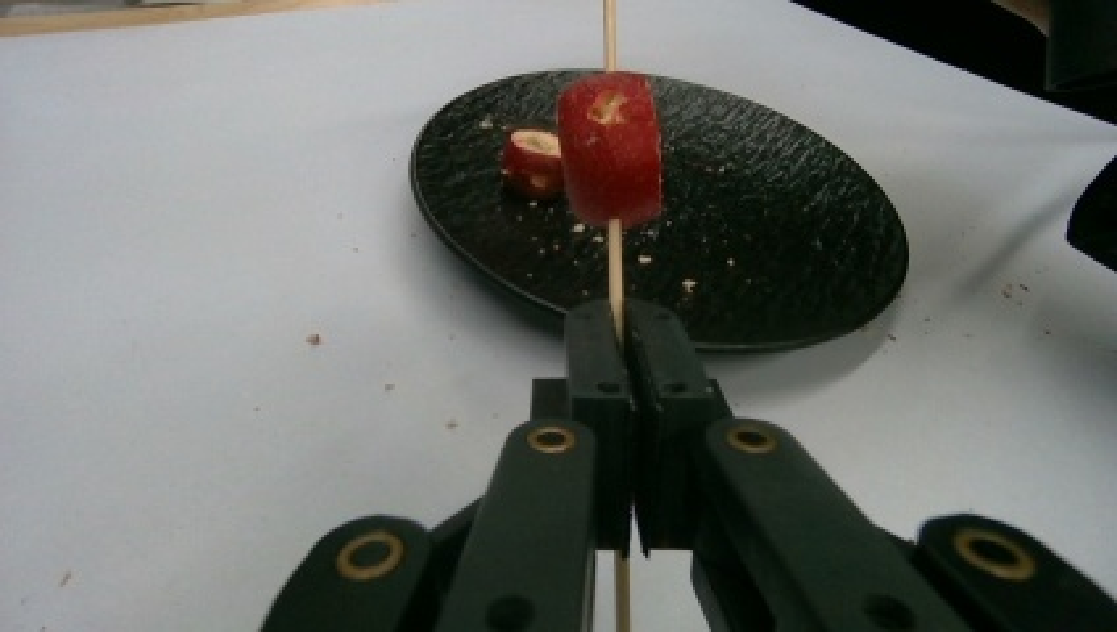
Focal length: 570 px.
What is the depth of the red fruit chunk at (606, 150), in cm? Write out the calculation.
Physical size ≈ 1.5 cm
Opposite edges: (565, 150), (659, 150)
Size in pixels = 659 - 565 = 94 px
Depth = focal length * physical size / size in pixels = 570 * 1.5 / 94 = 9.1 cm
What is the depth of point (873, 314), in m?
0.193
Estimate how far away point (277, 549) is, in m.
0.138
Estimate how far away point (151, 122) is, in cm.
26.8
